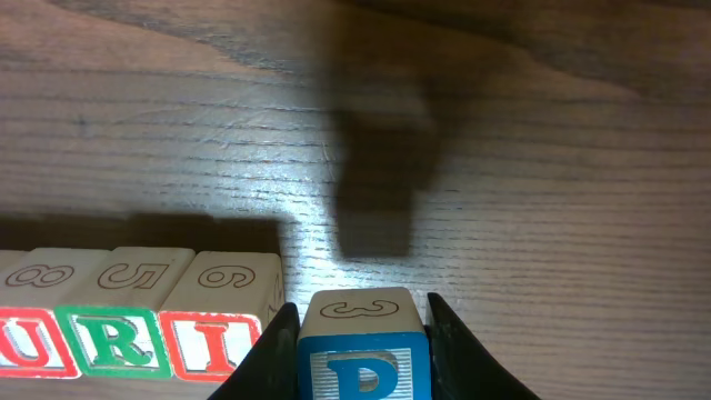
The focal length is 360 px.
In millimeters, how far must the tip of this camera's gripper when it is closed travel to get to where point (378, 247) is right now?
37

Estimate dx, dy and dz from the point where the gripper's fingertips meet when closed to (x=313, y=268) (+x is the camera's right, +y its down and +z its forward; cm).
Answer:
(-1.4, -0.9, 3.6)

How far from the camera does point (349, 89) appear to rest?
0.338ft

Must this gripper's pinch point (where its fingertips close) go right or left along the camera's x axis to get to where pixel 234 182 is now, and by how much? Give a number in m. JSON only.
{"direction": "left", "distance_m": 0.038}

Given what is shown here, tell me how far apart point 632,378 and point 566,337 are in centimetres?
4.1

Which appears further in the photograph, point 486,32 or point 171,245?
point 171,245

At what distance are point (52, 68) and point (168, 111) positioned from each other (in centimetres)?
3.3

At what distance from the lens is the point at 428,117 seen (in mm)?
106

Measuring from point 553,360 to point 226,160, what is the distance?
0.494ft

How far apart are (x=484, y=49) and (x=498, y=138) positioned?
2.6 cm

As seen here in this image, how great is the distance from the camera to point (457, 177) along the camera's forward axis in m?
0.11

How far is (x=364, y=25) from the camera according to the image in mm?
96

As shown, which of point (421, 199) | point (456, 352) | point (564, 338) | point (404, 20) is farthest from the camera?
point (564, 338)

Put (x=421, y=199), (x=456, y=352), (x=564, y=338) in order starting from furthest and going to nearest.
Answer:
(x=564, y=338), (x=421, y=199), (x=456, y=352)

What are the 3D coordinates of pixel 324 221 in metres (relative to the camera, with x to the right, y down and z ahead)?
(-0.009, 0.008, 0.122)

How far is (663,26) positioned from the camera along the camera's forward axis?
0.09m

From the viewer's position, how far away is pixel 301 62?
100 mm

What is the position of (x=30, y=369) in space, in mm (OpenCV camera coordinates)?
(-102, 55, 114)

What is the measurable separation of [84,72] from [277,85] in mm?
56

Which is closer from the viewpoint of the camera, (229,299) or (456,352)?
(456,352)

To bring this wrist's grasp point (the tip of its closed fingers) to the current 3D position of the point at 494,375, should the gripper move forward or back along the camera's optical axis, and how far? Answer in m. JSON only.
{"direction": "back", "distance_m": 0.037}

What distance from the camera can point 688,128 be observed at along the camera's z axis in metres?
0.11

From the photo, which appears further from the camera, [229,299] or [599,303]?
[599,303]

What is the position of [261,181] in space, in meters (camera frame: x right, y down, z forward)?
(-0.029, -0.005, 0.116)

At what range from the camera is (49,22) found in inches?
3.83

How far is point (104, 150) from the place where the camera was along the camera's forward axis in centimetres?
11.3
